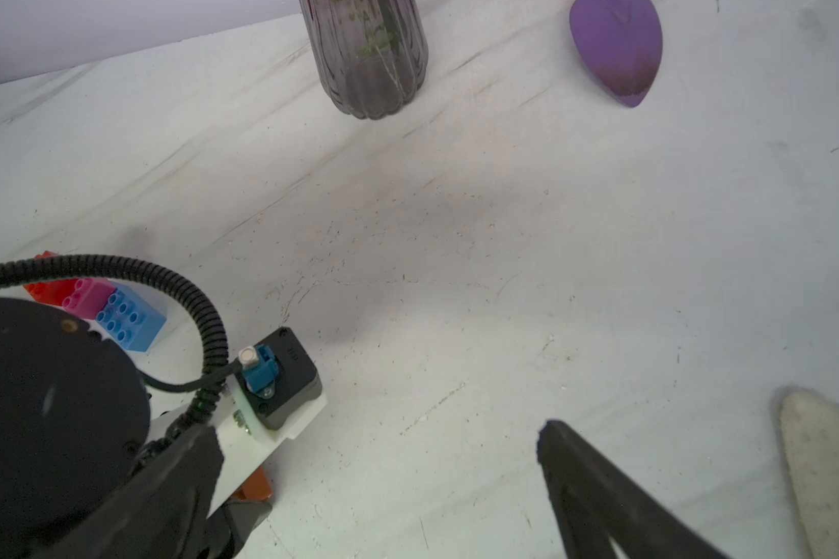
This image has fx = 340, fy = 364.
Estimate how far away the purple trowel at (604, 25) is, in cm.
27.4
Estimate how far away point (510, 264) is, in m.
0.256
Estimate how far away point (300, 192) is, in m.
0.322
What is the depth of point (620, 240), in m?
0.244
